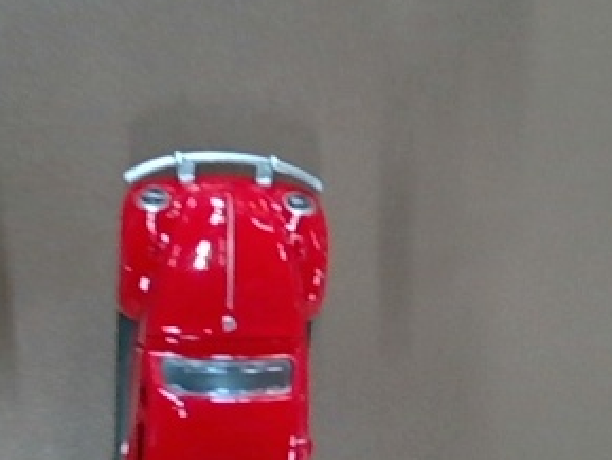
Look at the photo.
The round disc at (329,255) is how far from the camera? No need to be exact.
I'd need a view that shows the round disc, and this one doesn't.
Tell me the distance from the viewpoint to the red beetle toy at (214,425). No need to be exact.
It's 15 centimetres away.
I want to know how far the spot at (255,66) is from the camera. No need to be exact.
Looks like 18 centimetres.
